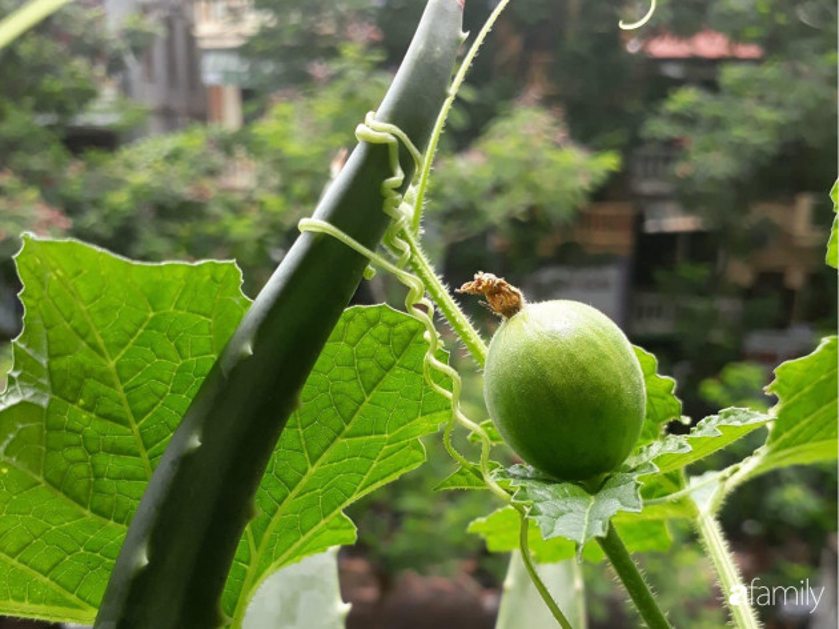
Next, the distance between the spiral tendril at pixel (412, 283) and the green leaf at pixel (340, 445). Measure in cm. Just the number.

4.9

In this picture, how far from the camera is the young gourd, in cm? Just the number.

28.8

ok so the spot at (44, 379) and the small green leaf behind fruit at pixel (562, 547), which one is further away from the camera in this shot

small green leaf behind fruit at pixel (562, 547)

Need depth of the spot at (356, 173) from the camera. Measure in cm. Just the number.

26.5

